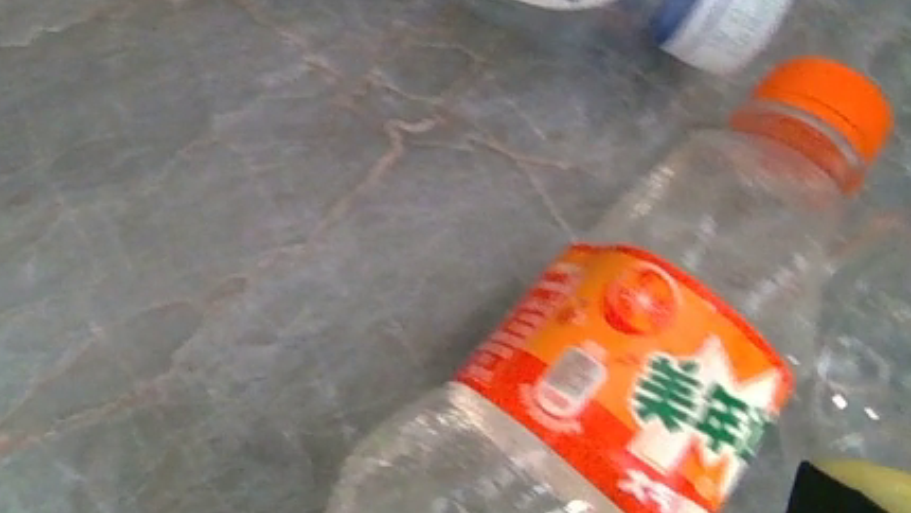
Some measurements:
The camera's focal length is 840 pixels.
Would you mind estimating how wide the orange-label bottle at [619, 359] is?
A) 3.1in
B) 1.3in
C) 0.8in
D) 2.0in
D) 2.0in
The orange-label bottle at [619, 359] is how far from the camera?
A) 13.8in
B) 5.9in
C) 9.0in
B) 5.9in
